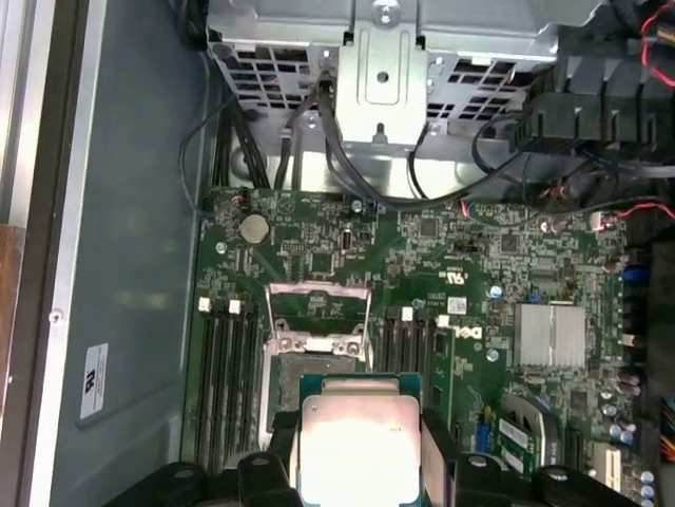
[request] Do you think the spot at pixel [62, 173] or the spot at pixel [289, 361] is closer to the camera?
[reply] spot at pixel [62, 173]
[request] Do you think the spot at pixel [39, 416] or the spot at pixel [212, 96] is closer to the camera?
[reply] spot at pixel [39, 416]
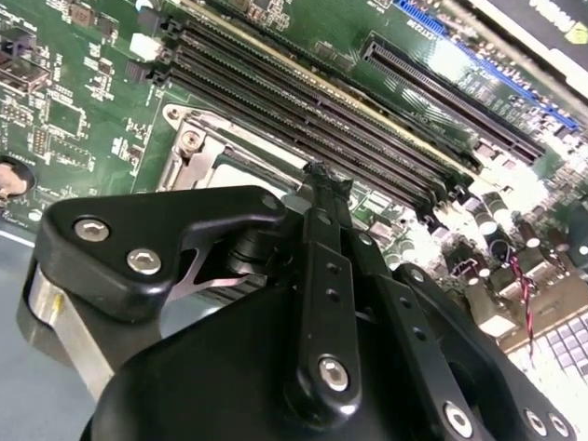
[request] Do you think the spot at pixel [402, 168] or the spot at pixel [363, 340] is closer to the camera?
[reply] spot at pixel [363, 340]
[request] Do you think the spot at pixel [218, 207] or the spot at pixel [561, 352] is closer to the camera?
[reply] spot at pixel [218, 207]
